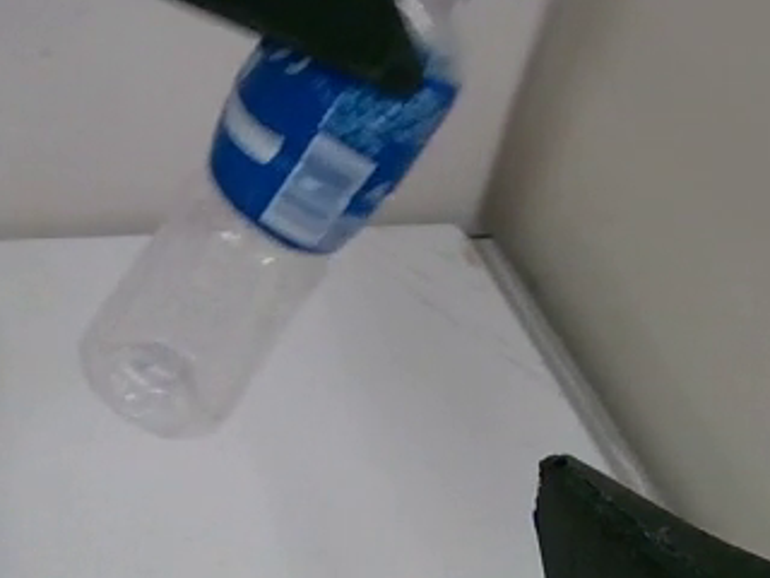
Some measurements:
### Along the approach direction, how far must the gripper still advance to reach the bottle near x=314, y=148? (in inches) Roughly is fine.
6 inches

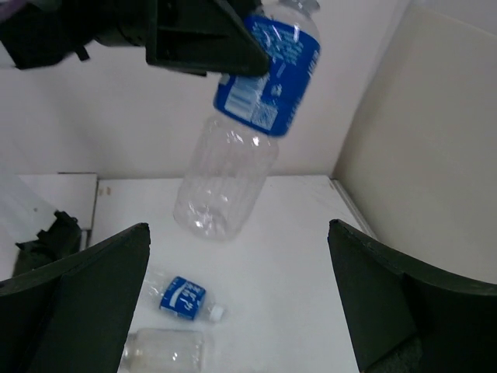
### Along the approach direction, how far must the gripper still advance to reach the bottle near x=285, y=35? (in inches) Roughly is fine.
5 inches

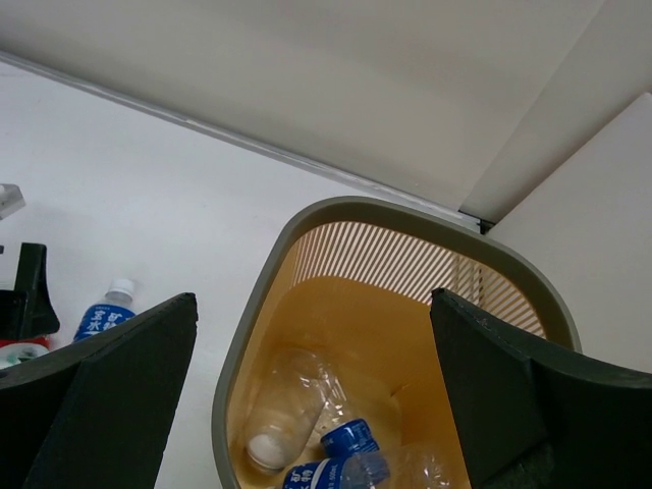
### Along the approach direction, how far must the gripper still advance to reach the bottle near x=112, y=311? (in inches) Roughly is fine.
7 inches

